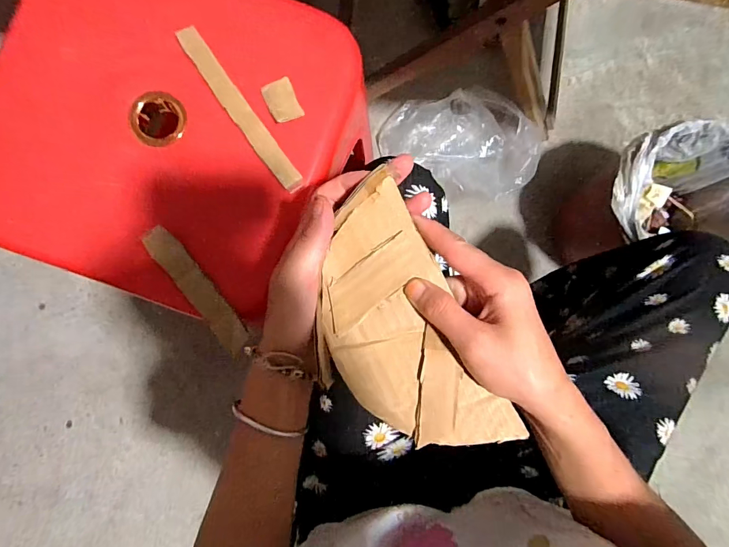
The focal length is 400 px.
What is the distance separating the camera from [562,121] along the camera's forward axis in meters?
0.909

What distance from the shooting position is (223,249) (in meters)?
0.338

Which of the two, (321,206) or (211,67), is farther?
(211,67)

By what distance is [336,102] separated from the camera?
1.172 ft

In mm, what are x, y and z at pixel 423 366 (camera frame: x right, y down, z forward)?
(39, 61, 263)

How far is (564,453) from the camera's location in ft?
0.856

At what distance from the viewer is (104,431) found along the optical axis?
779 millimetres

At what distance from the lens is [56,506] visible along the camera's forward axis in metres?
0.778

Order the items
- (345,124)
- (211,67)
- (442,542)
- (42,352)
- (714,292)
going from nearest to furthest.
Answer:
(442,542), (211,67), (345,124), (714,292), (42,352)

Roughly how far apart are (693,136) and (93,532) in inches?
50.93

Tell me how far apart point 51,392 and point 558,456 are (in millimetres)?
899

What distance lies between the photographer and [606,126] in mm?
884

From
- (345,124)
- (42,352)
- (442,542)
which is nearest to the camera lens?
(442,542)

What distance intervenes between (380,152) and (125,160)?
1.840 ft

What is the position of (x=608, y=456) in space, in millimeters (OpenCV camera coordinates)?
(155, 116, 254)

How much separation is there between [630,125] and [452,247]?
900 millimetres

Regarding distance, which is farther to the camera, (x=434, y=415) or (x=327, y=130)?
(x=327, y=130)

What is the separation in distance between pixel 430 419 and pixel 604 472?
0.385 feet

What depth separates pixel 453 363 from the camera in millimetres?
261

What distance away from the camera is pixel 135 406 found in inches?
31.13

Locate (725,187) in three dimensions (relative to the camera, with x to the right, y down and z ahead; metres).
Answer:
(0.628, -0.149, 0.694)

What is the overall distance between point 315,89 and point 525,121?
1.685ft

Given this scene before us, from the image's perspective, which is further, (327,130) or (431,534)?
(327,130)
